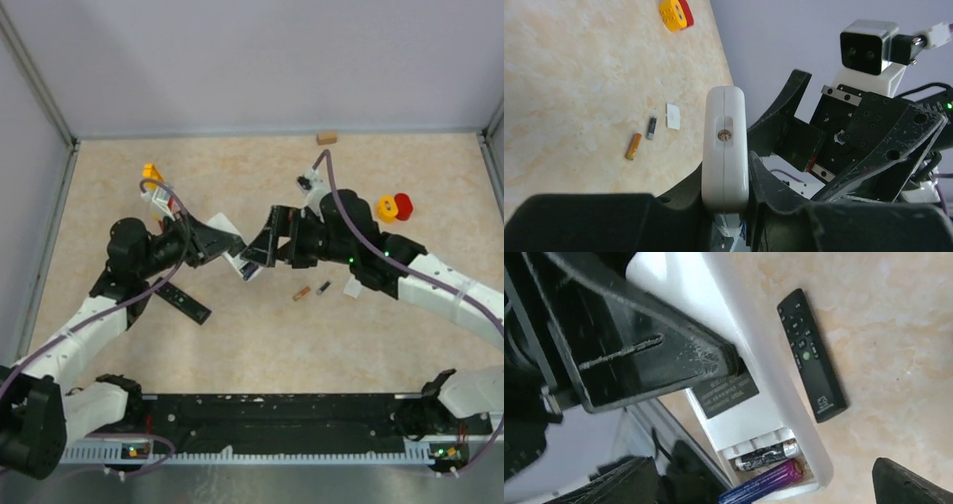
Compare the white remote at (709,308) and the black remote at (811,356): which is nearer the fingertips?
The answer is the white remote.
